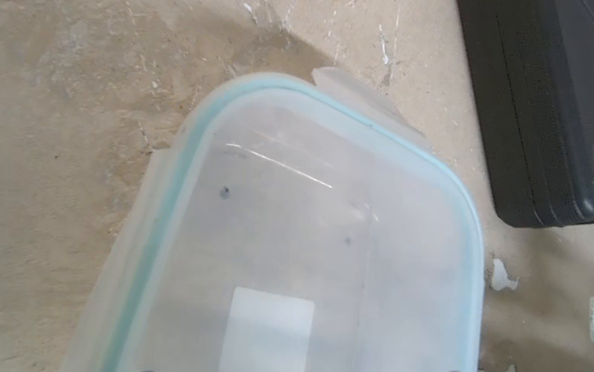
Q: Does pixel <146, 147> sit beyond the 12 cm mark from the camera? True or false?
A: true
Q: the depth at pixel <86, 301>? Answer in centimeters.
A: 15.7 cm from the camera.
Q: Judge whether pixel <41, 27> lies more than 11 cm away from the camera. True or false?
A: true
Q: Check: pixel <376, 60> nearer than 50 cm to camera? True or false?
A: true
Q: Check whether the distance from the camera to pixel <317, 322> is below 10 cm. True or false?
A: false
